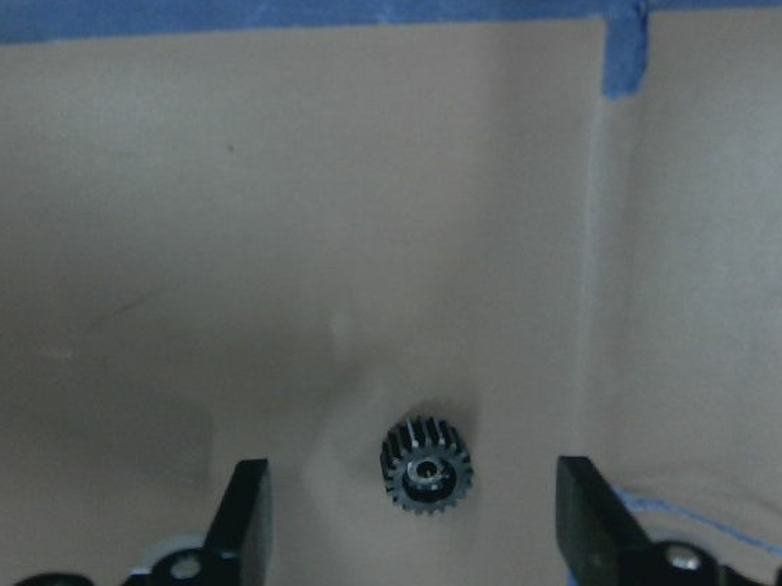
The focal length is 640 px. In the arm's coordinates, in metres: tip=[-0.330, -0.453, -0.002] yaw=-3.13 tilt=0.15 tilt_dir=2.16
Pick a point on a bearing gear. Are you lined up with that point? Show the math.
Bearing gear: pixel (423, 460)
Going straight down, the gripper lands at: (411, 486)
Error right in the picture ≈ 0.003 m
Error up in the picture ≈ 0.008 m
Picture right, in the arm's axes = (cos(yaw), sin(yaw)) = (cos(-3.13), sin(-3.13)) = (-1.000, -0.012)
Picture up, in the arm's axes = (-sin(yaw), cos(yaw)) = (0.012, -1.000)
Move = error right · picture right + error up · picture up = 0.003 · (-1.000, -0.012) + 0.008 · (0.012, -1.000) = (-0.003, -0.008) m
Target = tip + move = (-0.330, -0.453) + (-0.003, -0.008) = (-0.333, -0.461) m
Length of the move = √((-0.003)² + (-0.008)²) = 0.009 m
Lined up (within 0.02 m)? 0.009 < 0.02, so yes
